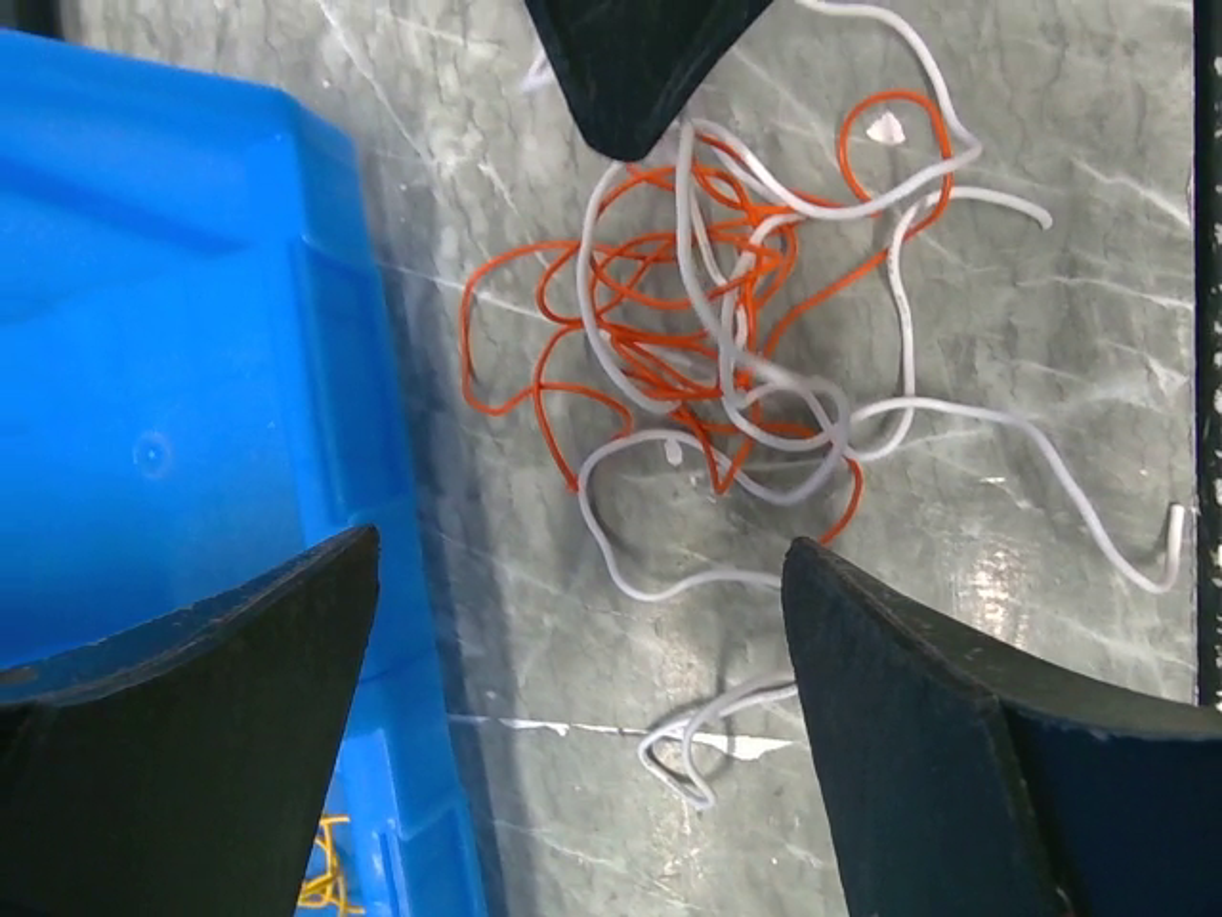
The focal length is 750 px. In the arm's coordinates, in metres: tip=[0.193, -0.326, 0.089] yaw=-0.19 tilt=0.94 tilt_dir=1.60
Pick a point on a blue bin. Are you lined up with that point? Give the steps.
Blue bin: pixel (201, 411)
Spot straight below the gripper: (661, 529)
Error right in the image ≈ -0.165 m
Error up in the image ≈ 0.036 m
Image right, in the arm's axes = (cos(yaw), sin(yaw)) = (cos(-0.19), sin(-0.19)) = (0.982, -0.189)
Image up, in the arm's axes = (-sin(yaw), cos(yaw)) = (0.189, 0.982)
Move = error right × image right + error up × image up = -0.165 × (0.982, -0.189) + 0.036 × (0.189, 0.982) = (-0.155, 0.067) m
Goal = tip + move = (0.193, -0.326) + (-0.155, 0.067) = (0.038, -0.259) m
Length of the move = √((-0.155)² + 0.067²) = 0.169 m
Lined up (within 0.02 m)? 0.169 ≥ 0.02, so no
